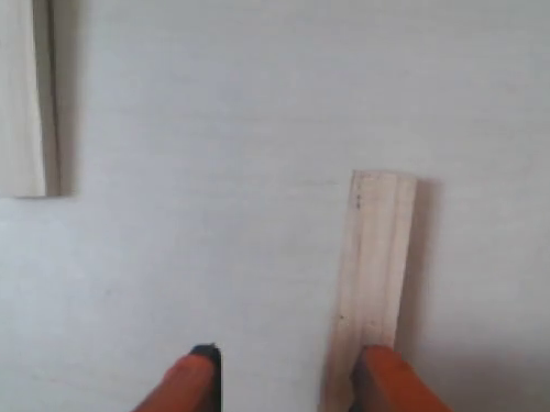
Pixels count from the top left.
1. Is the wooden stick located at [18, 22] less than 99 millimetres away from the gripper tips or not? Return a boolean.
False
